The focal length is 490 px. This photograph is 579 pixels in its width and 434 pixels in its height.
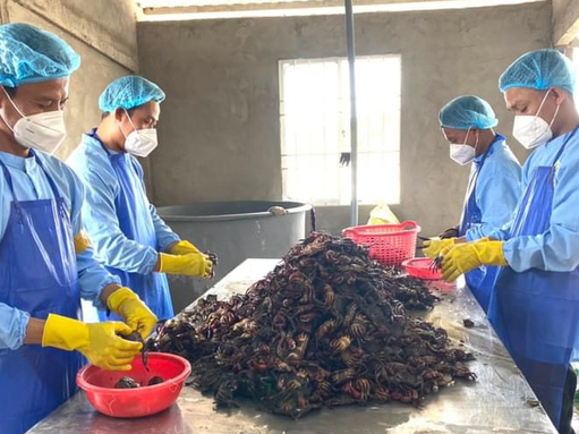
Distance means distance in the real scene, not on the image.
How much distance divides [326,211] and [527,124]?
520 cm

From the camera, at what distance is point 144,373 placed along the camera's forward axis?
186 centimetres

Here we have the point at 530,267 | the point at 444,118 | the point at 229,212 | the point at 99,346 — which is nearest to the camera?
the point at 99,346

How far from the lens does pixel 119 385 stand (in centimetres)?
169

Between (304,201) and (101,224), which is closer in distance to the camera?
(101,224)

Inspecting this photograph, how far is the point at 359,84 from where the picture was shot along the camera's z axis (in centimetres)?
774

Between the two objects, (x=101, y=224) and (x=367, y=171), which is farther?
(x=367, y=171)

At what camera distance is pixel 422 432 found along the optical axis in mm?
1577

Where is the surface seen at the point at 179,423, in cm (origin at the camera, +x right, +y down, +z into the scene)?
(-37, 69, 162)

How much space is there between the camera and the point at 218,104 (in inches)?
302

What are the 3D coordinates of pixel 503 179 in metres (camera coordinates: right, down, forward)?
(1.37, -0.24, 3.26)

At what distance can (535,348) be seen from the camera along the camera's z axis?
2.66 metres

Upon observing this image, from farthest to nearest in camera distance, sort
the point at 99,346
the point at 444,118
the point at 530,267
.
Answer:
1. the point at 444,118
2. the point at 530,267
3. the point at 99,346

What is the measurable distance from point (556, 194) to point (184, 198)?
20.3 feet

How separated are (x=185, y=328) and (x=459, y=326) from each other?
135 centimetres

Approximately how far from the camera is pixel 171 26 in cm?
756

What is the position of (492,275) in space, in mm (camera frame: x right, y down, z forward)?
(1265, 369, 3179)

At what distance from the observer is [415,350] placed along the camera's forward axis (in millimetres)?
2013

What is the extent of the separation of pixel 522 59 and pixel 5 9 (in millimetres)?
4003

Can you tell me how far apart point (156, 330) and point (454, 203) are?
20.3 ft

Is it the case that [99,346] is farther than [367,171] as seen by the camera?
No

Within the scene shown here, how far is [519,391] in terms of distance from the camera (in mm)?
1845

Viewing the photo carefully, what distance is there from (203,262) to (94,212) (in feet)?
2.41
